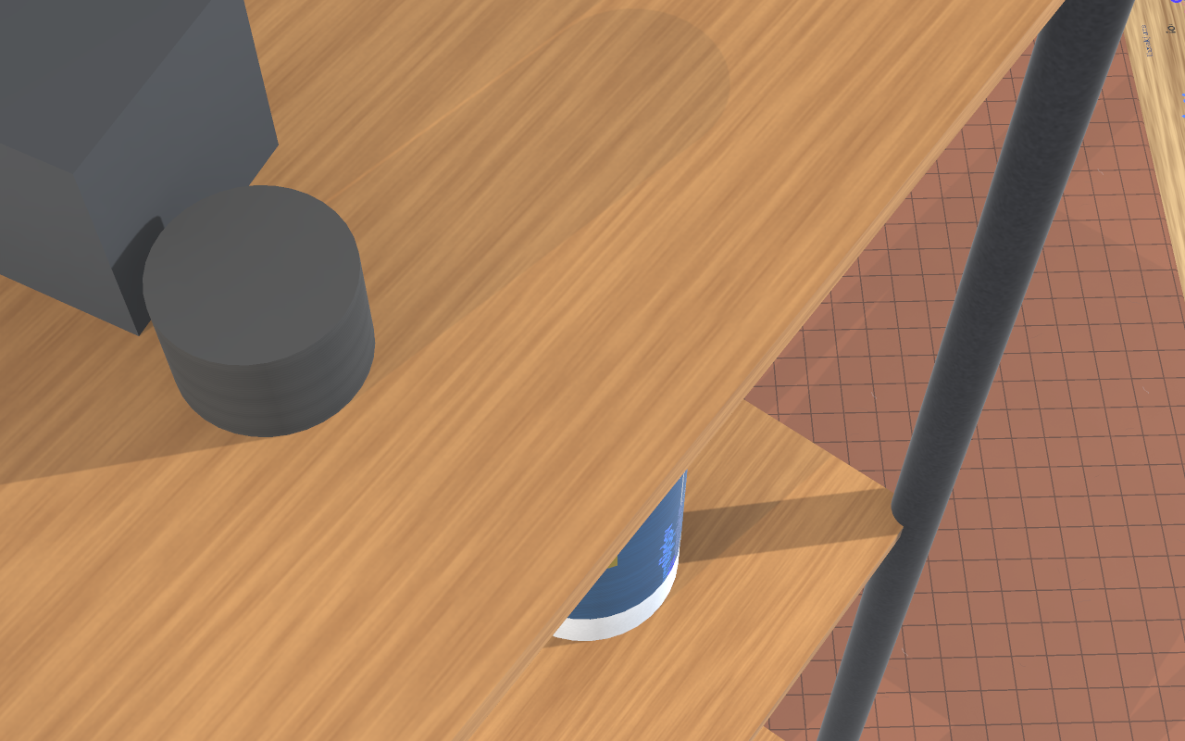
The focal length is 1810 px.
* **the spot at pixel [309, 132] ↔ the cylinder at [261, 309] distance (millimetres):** 51
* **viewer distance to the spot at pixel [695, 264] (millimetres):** 277
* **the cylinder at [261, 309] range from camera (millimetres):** 249
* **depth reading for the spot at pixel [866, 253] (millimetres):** 1116
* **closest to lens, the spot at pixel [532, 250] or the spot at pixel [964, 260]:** spot at pixel [532, 250]
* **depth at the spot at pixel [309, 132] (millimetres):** 290
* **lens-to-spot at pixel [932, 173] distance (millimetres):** 1147
